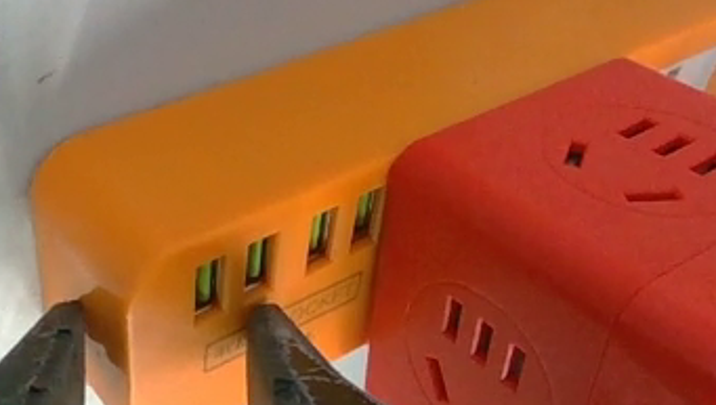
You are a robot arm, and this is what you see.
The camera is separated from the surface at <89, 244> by 0.131 metres.
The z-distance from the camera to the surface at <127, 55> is 0.139 metres.
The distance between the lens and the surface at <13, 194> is 0.139 metres.
